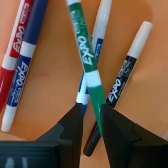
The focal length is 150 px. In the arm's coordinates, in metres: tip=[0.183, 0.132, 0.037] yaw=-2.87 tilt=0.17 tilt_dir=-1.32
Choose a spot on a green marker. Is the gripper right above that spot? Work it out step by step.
Green marker: pixel (86, 66)
Where the gripper would land: (91, 100)
Error right in the picture ~ -0.005 m
Error up in the picture ~ 0.033 m
Picture right, in the arm's axes = (cos(yaw), sin(yaw)) = (cos(-2.87), sin(-2.87)) = (-0.963, -0.268)
Picture up, in the arm's axes = (-sin(yaw), cos(yaw)) = (0.268, -0.963)
Move = error right * picture right + error up * picture up = -0.005 * (-0.963, -0.268) + 0.033 * (0.268, -0.963) = (0.014, -0.030) m
New position = tip + move = (0.183, 0.132) + (0.014, -0.030) = (0.197, 0.102) m
Length of the move = sqrt(0.014**2 + (-0.030)**2) = 0.033 m
Lined up (within 0.02 m)? 0.033 >= 0.02, so no
